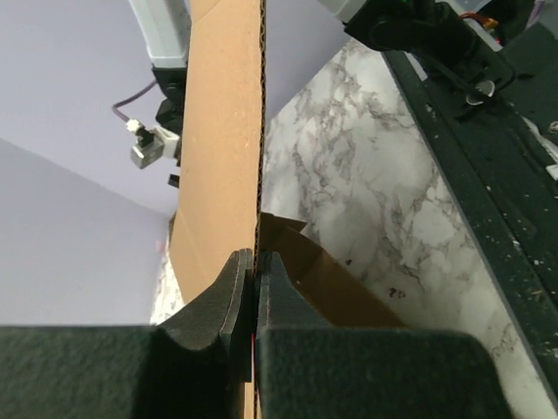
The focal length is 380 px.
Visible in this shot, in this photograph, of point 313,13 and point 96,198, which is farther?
point 96,198

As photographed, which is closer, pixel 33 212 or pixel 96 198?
pixel 33 212

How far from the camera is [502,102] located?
39.4cm

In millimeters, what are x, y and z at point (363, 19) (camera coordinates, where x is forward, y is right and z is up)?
(409, 90, 203)

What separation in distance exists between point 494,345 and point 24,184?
3.093 feet

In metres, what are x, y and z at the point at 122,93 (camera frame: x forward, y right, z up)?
(0.818, -0.335, 0.249)

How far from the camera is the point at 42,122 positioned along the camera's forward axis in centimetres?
85.9

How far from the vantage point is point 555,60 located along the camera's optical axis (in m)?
0.367

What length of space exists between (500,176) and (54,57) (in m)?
0.812

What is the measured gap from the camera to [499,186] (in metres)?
0.359

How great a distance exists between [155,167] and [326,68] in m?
0.492

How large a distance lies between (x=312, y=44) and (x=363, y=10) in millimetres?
376

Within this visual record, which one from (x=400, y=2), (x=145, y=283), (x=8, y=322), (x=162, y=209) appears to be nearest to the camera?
(x=400, y=2)

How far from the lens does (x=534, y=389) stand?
0.881 feet

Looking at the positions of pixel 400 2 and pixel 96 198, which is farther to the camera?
pixel 96 198

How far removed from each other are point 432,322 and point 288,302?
30.1cm

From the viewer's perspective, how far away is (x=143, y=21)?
459 mm

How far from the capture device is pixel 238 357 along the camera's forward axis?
81 mm

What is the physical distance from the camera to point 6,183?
0.825 metres

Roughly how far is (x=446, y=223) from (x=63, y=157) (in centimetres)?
89.7

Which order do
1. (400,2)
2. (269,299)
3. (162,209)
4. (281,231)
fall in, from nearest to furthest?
(269,299) < (400,2) < (281,231) < (162,209)

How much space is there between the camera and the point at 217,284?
10.7cm

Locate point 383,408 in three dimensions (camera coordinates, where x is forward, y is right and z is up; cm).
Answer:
(3.0, 0.8, -1.6)
